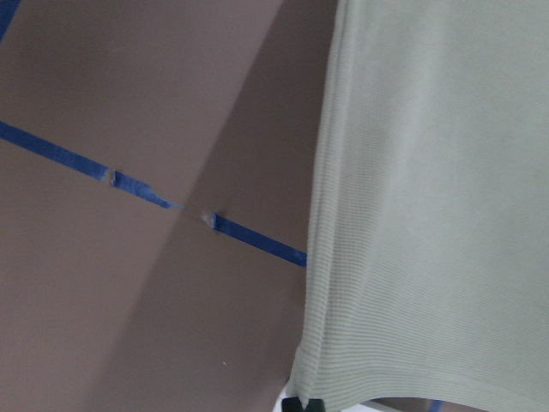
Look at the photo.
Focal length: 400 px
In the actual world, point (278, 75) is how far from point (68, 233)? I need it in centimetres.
17.6 cm
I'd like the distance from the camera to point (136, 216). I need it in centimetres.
26.4 cm
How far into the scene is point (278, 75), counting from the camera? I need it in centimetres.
28.1 cm
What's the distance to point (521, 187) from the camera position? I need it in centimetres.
29.4 cm
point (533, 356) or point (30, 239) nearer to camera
point (30, 239)
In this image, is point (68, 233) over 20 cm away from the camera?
yes
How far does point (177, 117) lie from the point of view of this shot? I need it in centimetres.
27.0 cm
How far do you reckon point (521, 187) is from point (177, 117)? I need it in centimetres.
25.4 cm
